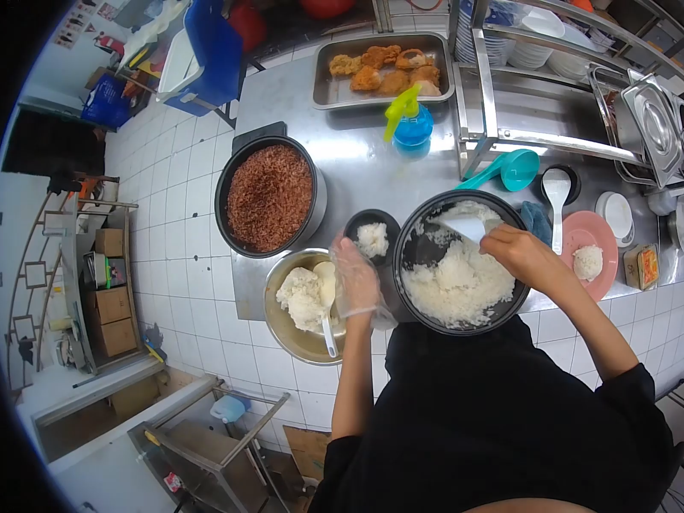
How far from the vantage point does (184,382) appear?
1986 mm

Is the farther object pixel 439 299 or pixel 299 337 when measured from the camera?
pixel 299 337

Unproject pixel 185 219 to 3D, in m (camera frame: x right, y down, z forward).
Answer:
(-1.219, -0.272, 1.740)

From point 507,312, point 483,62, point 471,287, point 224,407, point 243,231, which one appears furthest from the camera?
point 224,407

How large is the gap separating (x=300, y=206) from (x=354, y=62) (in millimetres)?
379

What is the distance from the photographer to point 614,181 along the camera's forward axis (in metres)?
0.396

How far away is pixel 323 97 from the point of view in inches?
20.75

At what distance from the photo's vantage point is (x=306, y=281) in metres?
0.529

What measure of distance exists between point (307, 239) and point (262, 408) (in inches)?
65.58

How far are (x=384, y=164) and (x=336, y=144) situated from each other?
119 millimetres

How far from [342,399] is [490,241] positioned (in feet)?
1.031

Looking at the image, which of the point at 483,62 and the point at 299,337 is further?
the point at 299,337

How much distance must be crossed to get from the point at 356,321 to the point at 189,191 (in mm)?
1925

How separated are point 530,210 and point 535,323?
1023 millimetres

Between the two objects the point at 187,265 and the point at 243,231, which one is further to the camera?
the point at 187,265

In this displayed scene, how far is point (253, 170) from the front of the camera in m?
0.495

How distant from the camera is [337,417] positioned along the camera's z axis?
36.0 centimetres

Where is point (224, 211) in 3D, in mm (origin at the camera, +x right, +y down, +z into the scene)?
(-253, -93, 514)

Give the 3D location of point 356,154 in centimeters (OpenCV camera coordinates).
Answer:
(2.6, -22.1, 54.2)

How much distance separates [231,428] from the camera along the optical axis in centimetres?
166.9

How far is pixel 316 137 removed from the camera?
56.1cm

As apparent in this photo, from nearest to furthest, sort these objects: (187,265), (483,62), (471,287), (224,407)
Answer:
(483,62), (471,287), (224,407), (187,265)

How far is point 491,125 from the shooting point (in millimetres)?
257
